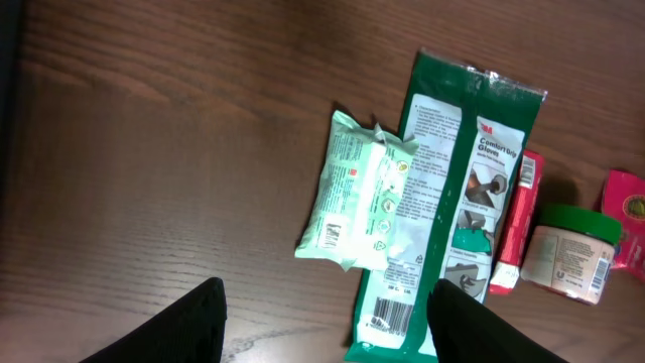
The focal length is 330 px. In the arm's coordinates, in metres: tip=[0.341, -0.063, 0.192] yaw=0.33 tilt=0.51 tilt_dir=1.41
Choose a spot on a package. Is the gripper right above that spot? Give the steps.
Package: pixel (366, 170)
Going straight down, the gripper lands at: (266, 217)
Error right in the image ~ 0.080 m
Error up in the image ~ 0.042 m
Image right, in the arm's axes = (cos(yaw), sin(yaw)) = (cos(0.33), sin(0.33)) = (0.946, 0.324)
Image up, in the arm's axes = (-sin(yaw), cos(yaw)) = (-0.324, 0.946)
Move = error right * image right + error up * image up = 0.080 * (0.946, 0.324) + 0.042 * (-0.324, 0.946) = (0.062, 0.066) m
Target = tip + move = (0.341, -0.063) + (0.062, 0.066) = (0.403, 0.003) m
Distance to move = sqrt(0.062**2 + 0.066**2) = 0.091 m
Lined up (within 0.02 m)? 0.091 >= 0.02, so no
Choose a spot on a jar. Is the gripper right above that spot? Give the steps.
Jar: pixel (576, 235)
Going straight down, the gripper lands at: (266, 217)
Error right in the image ~ 0.280 m
Error up in the image ~ -0.016 m
Image right, in the arm's axes = (cos(yaw), sin(yaw)) = (cos(0.33), sin(0.33)) = (0.946, 0.324)
Image up, in the arm's axes = (-sin(yaw), cos(yaw)) = (-0.324, 0.946)
Move = error right * image right + error up * image up = 0.280 * (0.946, 0.324) + (-0.016) * (-0.324, 0.946) = (0.270, 0.076) m
Target = tip + move = (0.341, -0.063) + (0.270, 0.076) = (0.611, 0.013) m
Distance to move = sqrt(0.270**2 + 0.076**2) = 0.280 m
Lined up (within 0.02 m)? 0.280 >= 0.02, so no
